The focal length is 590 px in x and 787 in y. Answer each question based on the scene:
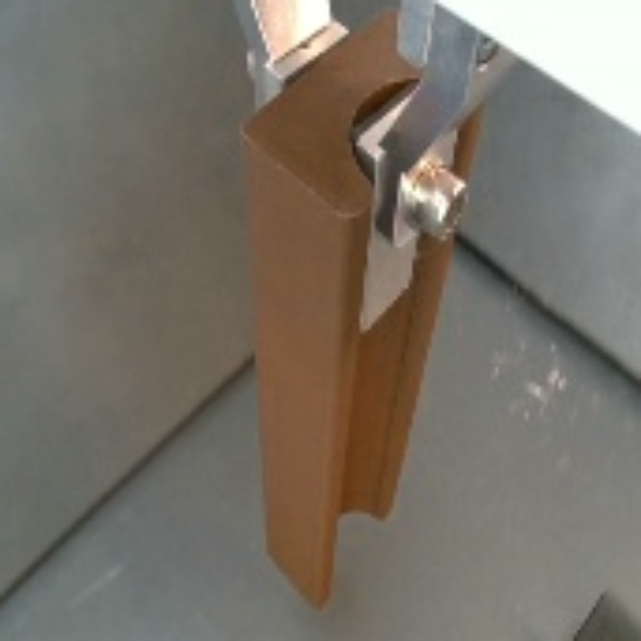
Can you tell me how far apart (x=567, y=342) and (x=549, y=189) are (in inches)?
2.91

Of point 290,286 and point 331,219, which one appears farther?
point 290,286

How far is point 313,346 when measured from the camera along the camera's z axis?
0.511 feet

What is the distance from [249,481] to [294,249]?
0.200 meters

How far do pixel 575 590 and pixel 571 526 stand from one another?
27 mm

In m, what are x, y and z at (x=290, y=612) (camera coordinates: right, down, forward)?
(-0.015, 0.110, 0.287)

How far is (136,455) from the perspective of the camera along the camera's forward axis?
31.8 cm

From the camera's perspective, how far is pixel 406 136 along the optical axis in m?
0.126

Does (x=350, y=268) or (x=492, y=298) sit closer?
(x=350, y=268)

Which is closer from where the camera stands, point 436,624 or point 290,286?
point 290,286

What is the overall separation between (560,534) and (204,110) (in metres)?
0.264

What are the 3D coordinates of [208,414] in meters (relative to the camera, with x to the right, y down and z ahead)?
(-0.067, 0.042, 0.345)

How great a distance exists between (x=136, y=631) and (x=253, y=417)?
0.358ft

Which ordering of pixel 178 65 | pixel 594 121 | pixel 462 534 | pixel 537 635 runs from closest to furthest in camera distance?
1. pixel 537 635
2. pixel 462 534
3. pixel 178 65
4. pixel 594 121

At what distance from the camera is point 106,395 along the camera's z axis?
31.0 centimetres

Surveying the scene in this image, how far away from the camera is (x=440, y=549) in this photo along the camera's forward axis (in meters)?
0.305

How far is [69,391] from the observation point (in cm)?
30.0

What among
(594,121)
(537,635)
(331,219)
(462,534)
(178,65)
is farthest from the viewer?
(594,121)

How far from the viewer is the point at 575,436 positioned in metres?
0.340

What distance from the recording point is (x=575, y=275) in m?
0.369

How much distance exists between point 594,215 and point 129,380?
11.22 inches

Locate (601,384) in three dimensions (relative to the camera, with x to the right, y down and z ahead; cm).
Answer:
(17.0, 2.9, 35.9)

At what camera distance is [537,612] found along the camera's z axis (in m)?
0.289
